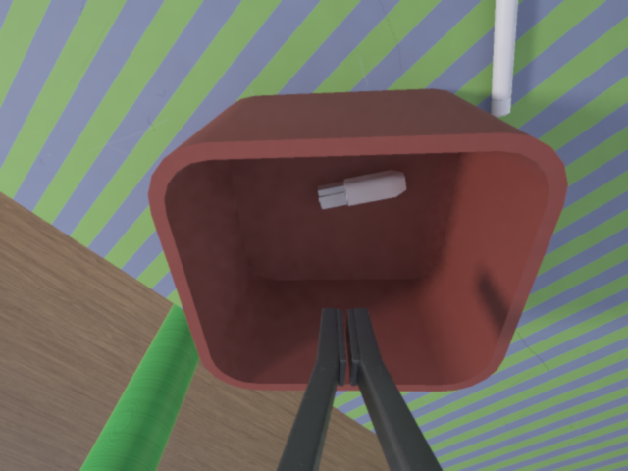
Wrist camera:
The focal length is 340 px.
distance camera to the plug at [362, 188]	0.181 m
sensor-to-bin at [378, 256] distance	0.220 m
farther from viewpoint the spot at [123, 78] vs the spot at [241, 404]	the spot at [241, 404]
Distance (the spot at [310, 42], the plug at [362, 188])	0.075 m
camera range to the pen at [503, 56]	0.153 m
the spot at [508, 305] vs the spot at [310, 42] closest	the spot at [508, 305]
